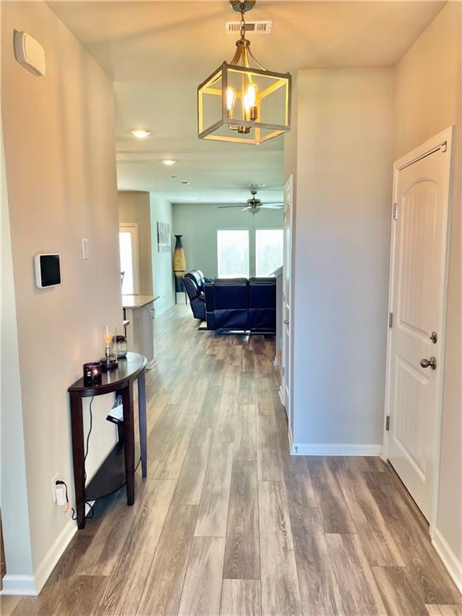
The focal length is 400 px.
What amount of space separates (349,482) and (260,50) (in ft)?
8.82

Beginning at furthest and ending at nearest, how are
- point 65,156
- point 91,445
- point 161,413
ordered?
point 161,413, point 91,445, point 65,156

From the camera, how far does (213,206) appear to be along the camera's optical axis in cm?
1077

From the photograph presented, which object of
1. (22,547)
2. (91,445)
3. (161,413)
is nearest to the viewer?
(22,547)

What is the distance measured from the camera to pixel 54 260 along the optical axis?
184 cm

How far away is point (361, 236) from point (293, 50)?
120cm

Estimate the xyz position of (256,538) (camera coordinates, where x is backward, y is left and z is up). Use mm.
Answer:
(-2045, -130, -1190)

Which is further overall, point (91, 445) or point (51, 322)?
point (91, 445)

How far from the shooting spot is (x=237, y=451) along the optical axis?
2963mm

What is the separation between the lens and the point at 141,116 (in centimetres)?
348

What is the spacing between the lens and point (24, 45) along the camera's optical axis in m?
1.56

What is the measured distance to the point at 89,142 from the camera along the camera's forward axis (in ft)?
7.67

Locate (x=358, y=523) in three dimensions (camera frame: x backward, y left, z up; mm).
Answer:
(-2154, -695, -1171)

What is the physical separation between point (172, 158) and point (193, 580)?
4704 millimetres

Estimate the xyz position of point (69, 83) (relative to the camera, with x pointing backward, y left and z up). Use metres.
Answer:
(-2.07, 0.84, 1.17)

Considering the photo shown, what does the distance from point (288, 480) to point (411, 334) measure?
1.21m

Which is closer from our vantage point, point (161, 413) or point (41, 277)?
point (41, 277)

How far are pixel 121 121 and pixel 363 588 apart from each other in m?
3.82

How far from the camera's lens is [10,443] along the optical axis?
1.62m

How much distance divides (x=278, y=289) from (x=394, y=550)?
3.54 metres

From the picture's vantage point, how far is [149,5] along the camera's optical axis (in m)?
1.87

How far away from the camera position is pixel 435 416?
2.02 meters

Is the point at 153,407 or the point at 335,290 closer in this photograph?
the point at 335,290
